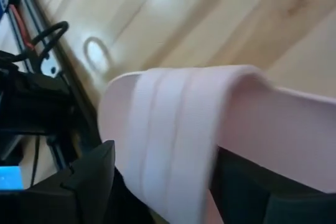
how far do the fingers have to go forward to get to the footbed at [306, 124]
0.7 inches
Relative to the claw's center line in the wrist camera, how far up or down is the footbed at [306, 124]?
up: 0.3 inches
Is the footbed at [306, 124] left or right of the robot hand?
right
